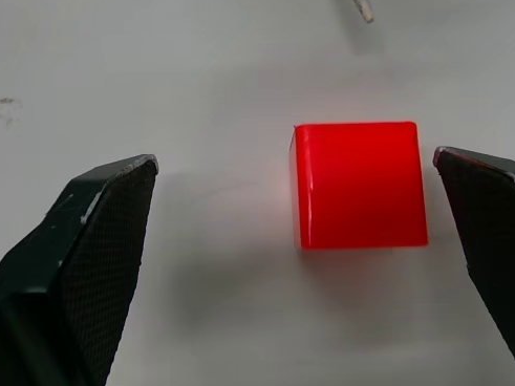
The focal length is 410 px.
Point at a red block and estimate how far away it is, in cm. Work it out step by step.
Pixel: (357, 184)
Opposite edges: (355, 123), (361, 248)
Apparent size = sqrt((361 - 355)**2 + (248 - 123)**2) = 125 px
Real size ~ 2.7 cm
Distance = focal length * real size / apparent size = 410 * 2.7 / 125 = 8.9 cm
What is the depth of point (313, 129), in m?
0.093
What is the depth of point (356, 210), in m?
0.088
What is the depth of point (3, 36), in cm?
13.3
